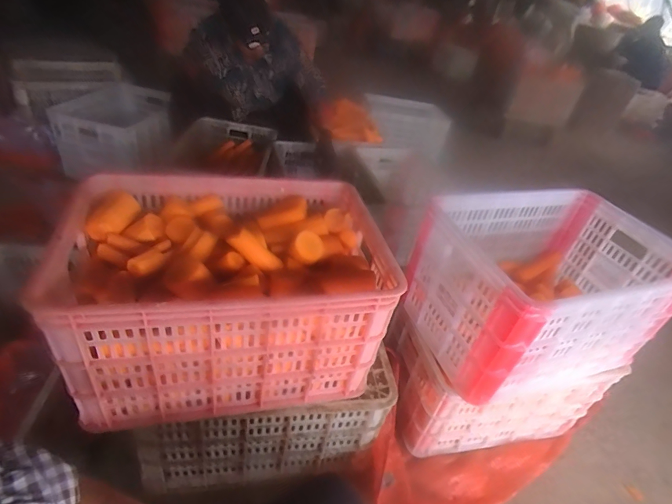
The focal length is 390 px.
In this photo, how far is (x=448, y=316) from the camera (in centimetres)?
79.0

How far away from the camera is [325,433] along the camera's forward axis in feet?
2.496

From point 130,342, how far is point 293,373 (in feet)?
0.832

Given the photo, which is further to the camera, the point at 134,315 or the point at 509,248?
the point at 509,248

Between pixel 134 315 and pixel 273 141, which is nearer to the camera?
pixel 134 315

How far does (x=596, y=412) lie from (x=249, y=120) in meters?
1.616

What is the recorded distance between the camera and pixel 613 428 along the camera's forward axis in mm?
1059

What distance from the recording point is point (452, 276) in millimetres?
763

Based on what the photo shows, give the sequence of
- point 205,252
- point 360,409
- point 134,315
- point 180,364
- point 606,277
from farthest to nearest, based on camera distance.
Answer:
point 606,277, point 360,409, point 205,252, point 180,364, point 134,315

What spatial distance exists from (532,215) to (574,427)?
58.8 cm

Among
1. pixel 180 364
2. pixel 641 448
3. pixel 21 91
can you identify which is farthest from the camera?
pixel 21 91

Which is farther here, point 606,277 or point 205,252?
point 606,277

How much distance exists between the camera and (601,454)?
3.287ft

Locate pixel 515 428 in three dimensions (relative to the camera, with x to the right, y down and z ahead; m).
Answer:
(0.445, 0.436, 0.954)

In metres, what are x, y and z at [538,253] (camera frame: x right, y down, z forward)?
(0.526, 0.004, 1.003)

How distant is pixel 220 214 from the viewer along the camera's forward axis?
0.775 m

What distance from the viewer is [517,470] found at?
3.062 feet

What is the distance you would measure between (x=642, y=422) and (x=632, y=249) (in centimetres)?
57.0

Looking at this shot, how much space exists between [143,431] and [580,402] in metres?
0.959

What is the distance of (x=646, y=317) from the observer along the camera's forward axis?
748mm

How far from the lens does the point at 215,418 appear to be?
0.668 metres

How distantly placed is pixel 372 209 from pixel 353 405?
0.768m

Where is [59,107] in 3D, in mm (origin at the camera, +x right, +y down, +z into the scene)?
(-1097, -573, 1531)
